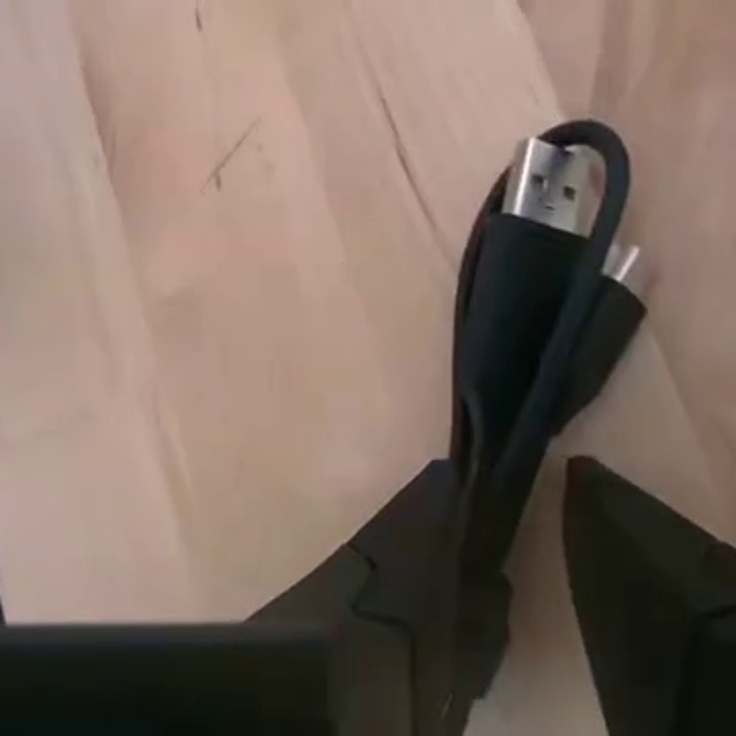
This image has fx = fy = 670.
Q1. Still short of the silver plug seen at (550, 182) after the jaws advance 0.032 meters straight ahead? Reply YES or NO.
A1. NO

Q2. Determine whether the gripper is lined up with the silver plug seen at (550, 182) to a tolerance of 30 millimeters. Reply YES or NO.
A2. NO

